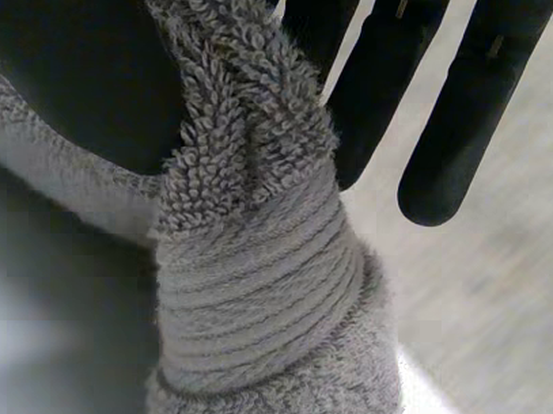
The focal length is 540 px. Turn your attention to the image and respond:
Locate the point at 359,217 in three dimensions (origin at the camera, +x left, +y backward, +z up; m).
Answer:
(-0.088, -0.574, -0.012)

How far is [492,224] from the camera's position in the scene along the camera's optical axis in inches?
20.71

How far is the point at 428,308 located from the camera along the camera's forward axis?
0.548 m

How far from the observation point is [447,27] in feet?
1.775

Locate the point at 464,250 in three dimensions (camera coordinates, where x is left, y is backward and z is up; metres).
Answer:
(-0.186, -0.535, -0.043)

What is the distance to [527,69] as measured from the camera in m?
0.515

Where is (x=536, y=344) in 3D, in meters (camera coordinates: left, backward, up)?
(-0.246, -0.511, -0.130)

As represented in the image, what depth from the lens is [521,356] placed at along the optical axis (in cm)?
51.6

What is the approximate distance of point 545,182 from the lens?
509 mm

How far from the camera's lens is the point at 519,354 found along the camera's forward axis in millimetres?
516

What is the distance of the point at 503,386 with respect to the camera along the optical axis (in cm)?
52.2

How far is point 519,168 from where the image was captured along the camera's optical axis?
51.8cm
